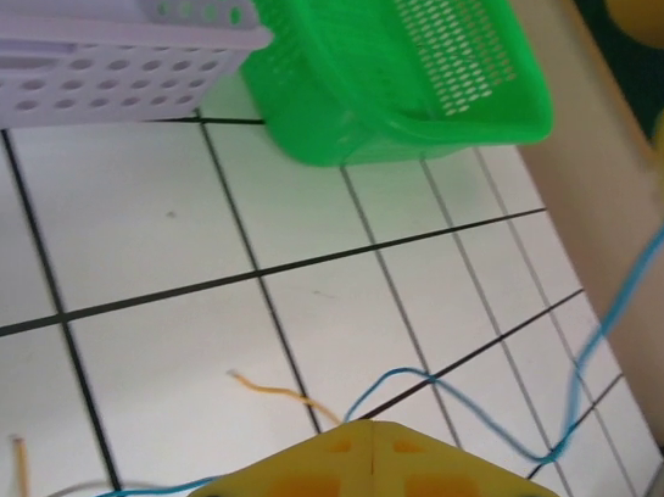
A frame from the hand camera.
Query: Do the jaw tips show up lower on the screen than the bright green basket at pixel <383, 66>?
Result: yes
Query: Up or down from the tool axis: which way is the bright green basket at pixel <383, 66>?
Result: up
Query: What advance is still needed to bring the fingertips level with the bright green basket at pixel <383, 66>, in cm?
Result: 39.5
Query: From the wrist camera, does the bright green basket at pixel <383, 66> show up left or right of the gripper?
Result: right
